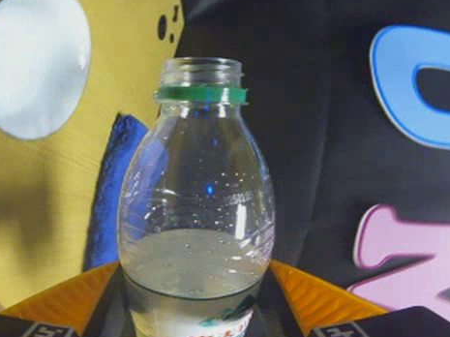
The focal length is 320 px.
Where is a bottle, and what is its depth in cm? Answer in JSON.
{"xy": [197, 189], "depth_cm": 10.5}
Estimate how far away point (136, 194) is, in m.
0.113
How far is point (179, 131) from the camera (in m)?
0.109
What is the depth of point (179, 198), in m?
0.106
